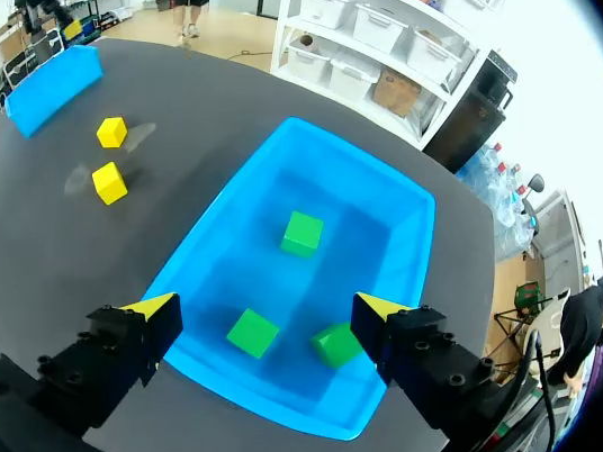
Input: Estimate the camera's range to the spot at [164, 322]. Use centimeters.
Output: Roughly 9 cm
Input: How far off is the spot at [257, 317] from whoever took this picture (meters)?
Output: Roughly 0.16 m
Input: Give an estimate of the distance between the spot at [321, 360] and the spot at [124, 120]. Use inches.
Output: Roughly 16 in
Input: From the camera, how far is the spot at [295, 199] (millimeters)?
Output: Roughly 254 mm
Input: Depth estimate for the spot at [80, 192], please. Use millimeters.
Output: Roughly 197 mm
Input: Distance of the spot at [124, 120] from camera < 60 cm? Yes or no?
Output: Yes
